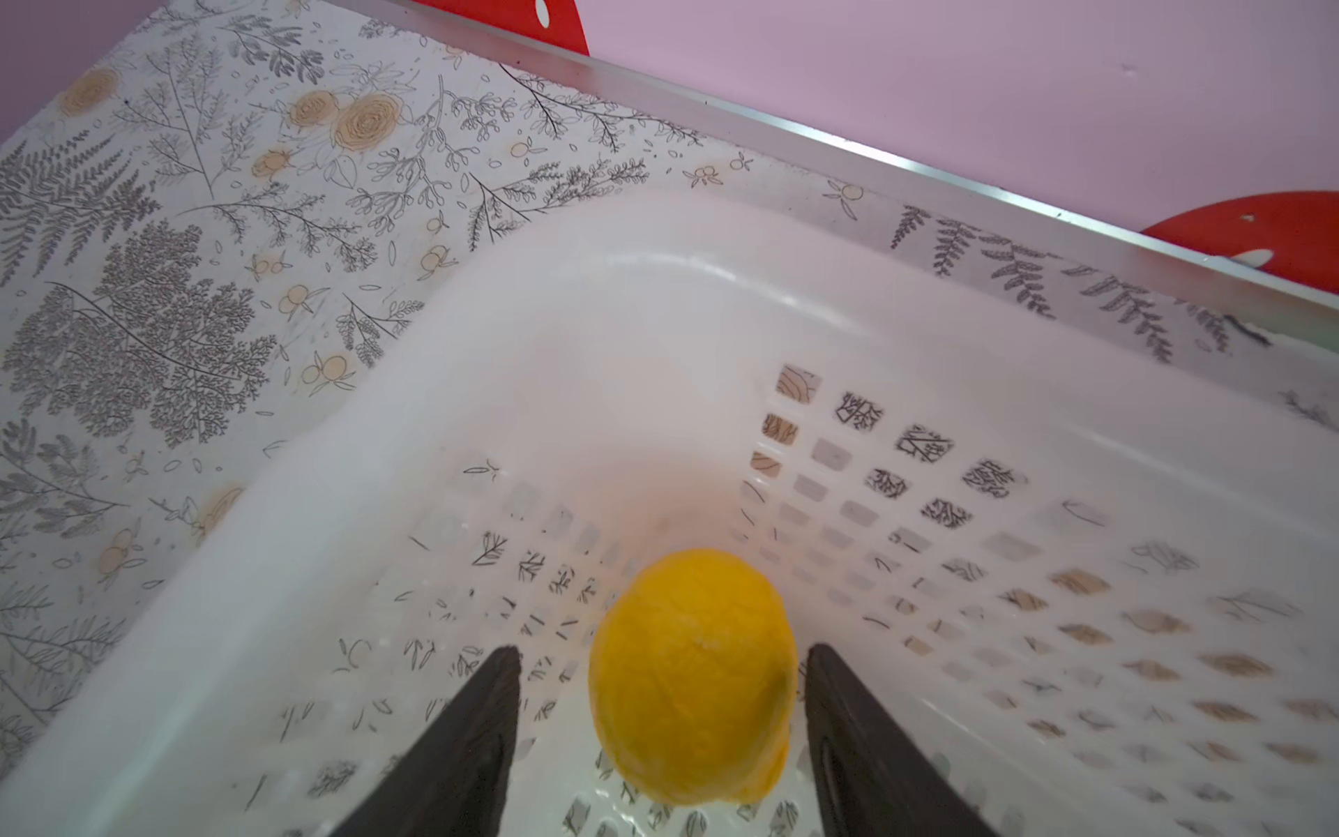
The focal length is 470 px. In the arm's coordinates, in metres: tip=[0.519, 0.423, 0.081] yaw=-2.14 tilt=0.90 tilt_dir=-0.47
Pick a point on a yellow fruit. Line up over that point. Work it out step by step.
Yellow fruit: pixel (694, 658)
Spot straight below the gripper: (658, 674)
Offset right in the picture: about 0.007 m
Offset up in the picture: about 0.002 m
Picture right, in the arm's axes = (cos(yaw), sin(yaw)) = (cos(-2.14), sin(-2.14)) = (-0.539, -0.842)
Picture up, in the arm's axes = (-sin(yaw), cos(yaw)) = (0.842, -0.539)
Move = offset right * picture right + offset up * picture up = 0.007 * (-0.539, -0.842) + 0.002 * (0.842, -0.539) = (-0.002, -0.007) m
Goal = tip + move = (0.519, 0.423) + (-0.002, -0.007) = (0.517, 0.416) m
Distance to move = sqrt((-0.002)^2 + (-0.007)^2) = 0.007 m
Lined up already (within 0.02 m)? 0.007 < 0.02, so yes
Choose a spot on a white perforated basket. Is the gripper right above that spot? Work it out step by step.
White perforated basket: pixel (1048, 530)
Spot straight below the gripper: (658, 674)
Offset right in the picture: about 0.064 m
Offset up in the picture: about 0.019 m
Picture right, in the arm's axes = (cos(yaw), sin(yaw)) = (cos(-2.14), sin(-2.14)) = (-0.539, -0.842)
Picture up, in the arm's axes = (-sin(yaw), cos(yaw)) = (0.842, -0.539)
Move = offset right * picture right + offset up * picture up = 0.064 * (-0.539, -0.842) + 0.019 * (0.842, -0.539) = (-0.018, -0.064) m
Goal = tip + move = (0.519, 0.423) + (-0.018, -0.064) = (0.501, 0.359) m
Distance to move = sqrt((-0.018)^2 + (-0.064)^2) = 0.066 m
Lined up (within 0.02 m)? 0.066 >= 0.02, so no
